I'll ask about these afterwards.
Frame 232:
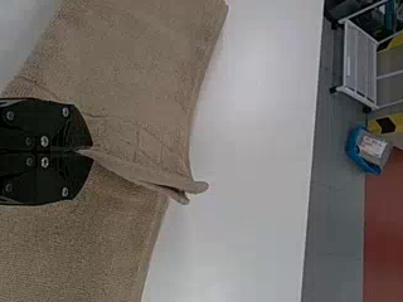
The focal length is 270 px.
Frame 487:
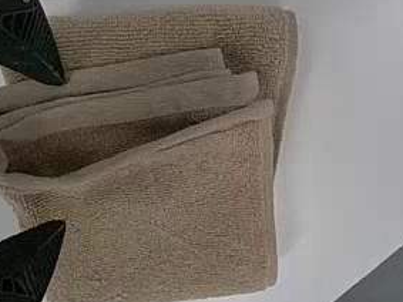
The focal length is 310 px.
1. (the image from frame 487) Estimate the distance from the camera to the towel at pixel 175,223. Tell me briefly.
8.5 inches from the camera.
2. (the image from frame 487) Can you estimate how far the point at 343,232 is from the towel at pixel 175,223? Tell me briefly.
Approximately 6.4 inches.
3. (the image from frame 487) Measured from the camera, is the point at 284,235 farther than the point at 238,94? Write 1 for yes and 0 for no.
1
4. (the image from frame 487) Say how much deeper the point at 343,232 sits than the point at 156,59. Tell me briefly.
Looks like 4.0 inches.
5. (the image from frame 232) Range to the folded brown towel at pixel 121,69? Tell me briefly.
About 11.6 inches from the camera.
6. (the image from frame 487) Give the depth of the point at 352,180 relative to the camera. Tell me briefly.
Maybe 10.3 inches.
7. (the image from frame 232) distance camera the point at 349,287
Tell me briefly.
68.4 inches, roughly.
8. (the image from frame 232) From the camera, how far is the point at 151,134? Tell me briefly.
11.8 inches from the camera.
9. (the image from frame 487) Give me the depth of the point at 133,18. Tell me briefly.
The depth is 7.1 inches.
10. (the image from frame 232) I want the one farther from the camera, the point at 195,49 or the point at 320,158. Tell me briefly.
The point at 320,158 is more distant.
